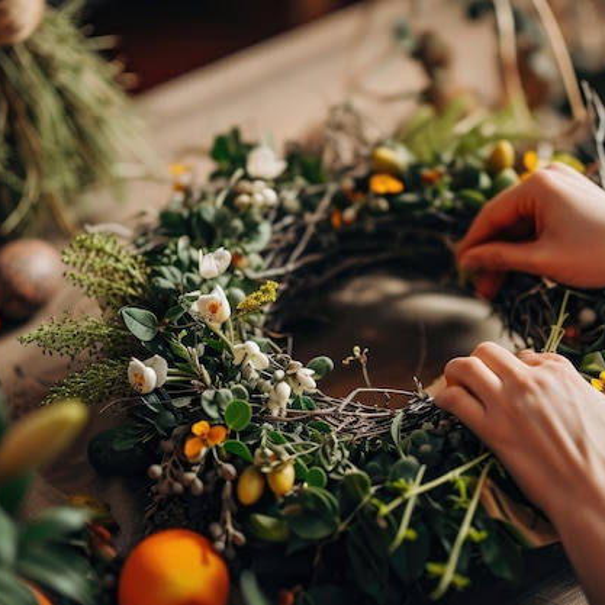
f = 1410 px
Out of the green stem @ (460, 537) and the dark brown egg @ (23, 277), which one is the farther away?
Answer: the dark brown egg
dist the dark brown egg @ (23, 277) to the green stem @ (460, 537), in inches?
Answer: ~15.2 inches
